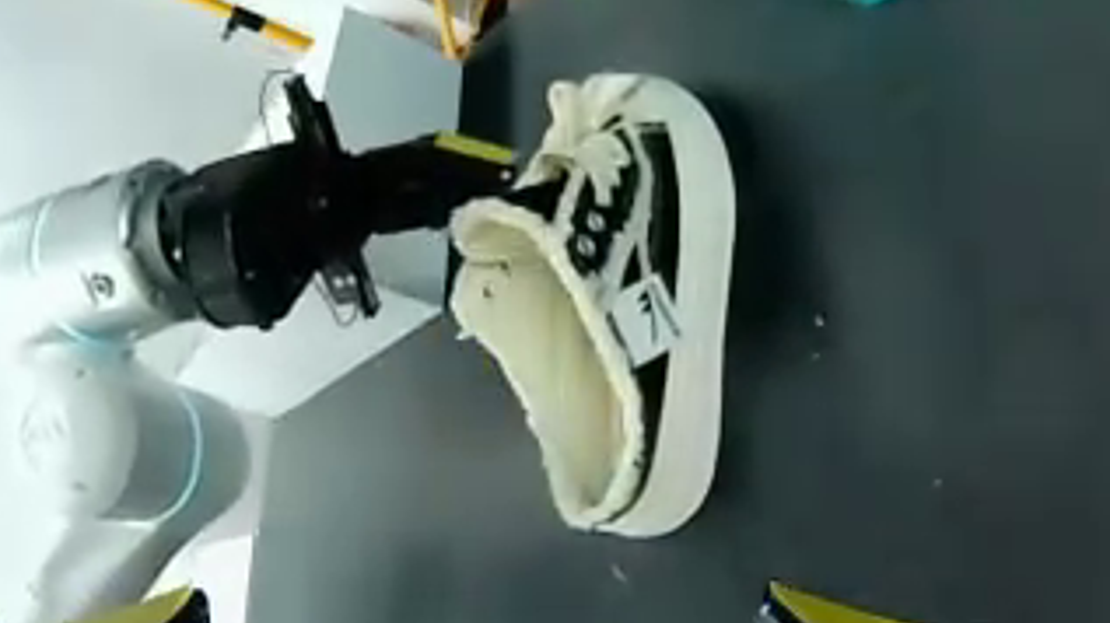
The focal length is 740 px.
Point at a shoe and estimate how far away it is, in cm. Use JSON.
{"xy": [611, 337], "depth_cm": 32.0}
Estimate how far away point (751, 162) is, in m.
0.37
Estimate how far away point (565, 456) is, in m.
0.35
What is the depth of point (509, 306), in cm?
36.9
